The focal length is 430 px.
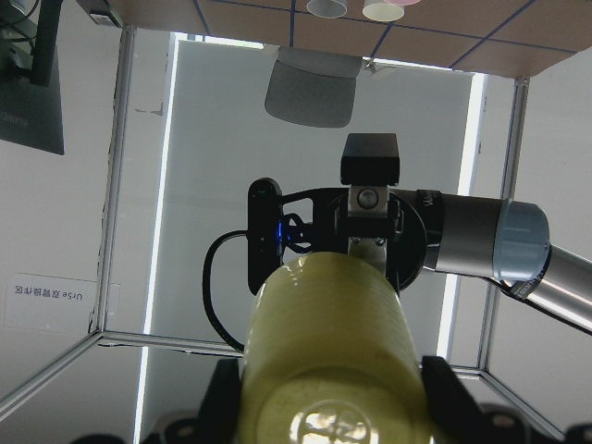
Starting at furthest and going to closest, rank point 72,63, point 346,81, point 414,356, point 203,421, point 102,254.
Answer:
point 72,63 → point 346,81 → point 102,254 → point 414,356 → point 203,421

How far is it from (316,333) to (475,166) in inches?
99.94

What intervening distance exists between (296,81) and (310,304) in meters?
1.99

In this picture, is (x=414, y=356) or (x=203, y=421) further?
(x=414, y=356)

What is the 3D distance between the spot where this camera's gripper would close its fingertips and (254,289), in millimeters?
165

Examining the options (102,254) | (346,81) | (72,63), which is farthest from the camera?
(72,63)

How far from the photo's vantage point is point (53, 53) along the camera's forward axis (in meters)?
0.99

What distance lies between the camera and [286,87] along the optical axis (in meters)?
2.01

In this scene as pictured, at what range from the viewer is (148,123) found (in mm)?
2389

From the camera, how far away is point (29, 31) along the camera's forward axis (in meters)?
1.01

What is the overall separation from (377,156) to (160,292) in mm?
2412

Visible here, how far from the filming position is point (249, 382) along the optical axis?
0.446 ft

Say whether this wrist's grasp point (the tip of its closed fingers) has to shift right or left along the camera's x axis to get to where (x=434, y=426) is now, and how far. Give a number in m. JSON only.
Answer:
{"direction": "right", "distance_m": 0.030}

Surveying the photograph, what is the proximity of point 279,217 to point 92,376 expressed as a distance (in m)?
2.56

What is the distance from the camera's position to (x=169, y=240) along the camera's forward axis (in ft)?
7.98

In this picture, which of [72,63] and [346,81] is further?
[72,63]

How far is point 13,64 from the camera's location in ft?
3.21

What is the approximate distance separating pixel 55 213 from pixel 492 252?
2.46 m

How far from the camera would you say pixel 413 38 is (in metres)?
1.10

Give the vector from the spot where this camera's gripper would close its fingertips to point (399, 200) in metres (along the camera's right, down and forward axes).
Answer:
(0.055, -0.072, 0.123)

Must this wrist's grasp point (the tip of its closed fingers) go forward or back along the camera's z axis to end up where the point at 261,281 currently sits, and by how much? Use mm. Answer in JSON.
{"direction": "forward", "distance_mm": 157}

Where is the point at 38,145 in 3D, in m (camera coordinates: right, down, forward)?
(-0.653, -0.192, 1.079)

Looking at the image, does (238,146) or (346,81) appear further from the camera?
(238,146)

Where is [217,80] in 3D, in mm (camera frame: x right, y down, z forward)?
(-444, -789, 2390)

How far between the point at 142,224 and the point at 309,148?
103.0 cm

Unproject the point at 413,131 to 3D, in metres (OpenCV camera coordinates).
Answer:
(0.656, -0.511, 2.434)

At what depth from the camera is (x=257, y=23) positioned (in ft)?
3.67
